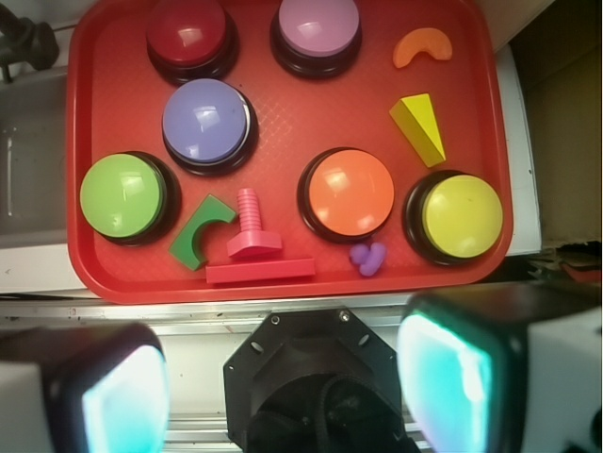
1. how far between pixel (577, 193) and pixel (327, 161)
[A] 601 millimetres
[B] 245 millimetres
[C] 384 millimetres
B
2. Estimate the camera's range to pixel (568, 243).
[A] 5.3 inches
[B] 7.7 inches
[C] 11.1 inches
C
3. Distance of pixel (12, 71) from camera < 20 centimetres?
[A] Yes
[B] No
B
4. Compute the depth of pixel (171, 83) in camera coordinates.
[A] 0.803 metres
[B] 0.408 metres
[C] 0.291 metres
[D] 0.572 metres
C
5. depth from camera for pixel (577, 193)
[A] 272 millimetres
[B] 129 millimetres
A
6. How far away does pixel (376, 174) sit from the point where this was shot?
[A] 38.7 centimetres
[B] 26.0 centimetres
B
